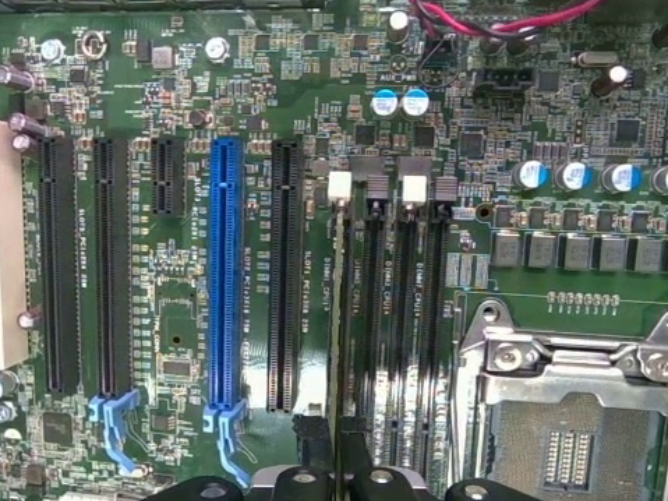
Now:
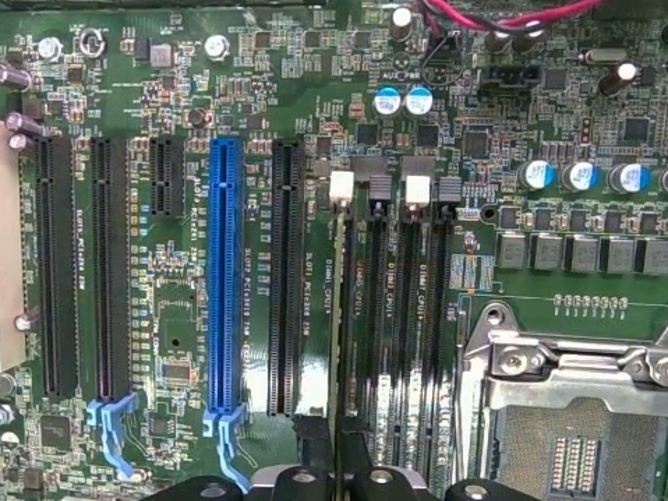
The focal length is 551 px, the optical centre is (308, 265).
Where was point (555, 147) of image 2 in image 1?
[549, 147]
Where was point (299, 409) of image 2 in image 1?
[297, 405]
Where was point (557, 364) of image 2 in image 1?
[550, 360]
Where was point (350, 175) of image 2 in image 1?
[348, 174]
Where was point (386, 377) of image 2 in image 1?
[384, 373]
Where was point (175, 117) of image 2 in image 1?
[175, 118]
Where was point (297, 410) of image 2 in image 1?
[296, 407]
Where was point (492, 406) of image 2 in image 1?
[488, 402]
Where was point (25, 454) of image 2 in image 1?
[28, 450]
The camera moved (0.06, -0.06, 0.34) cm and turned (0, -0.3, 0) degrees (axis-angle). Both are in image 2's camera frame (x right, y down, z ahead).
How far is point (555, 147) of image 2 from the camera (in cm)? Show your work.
In image 1: (549, 147)
Lens distortion: small
With the camera's turn undone = (549, 147) rotated by (0, 0.3, 0) degrees = (552, 147)
Shift in x = 552 - 555 = -3 px, too small to triangulate
Depth ≈ 16.7 cm
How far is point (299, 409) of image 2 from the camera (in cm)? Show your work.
In image 1: (297, 405)
Lens distortion: small
With the camera's turn undone = (297, 405) rotated by (0, 0.3, 0) degrees = (300, 405)
Shift in y = 405 - 409 = -4 px, too small to triangulate
Depth ≈ 18.9 cm
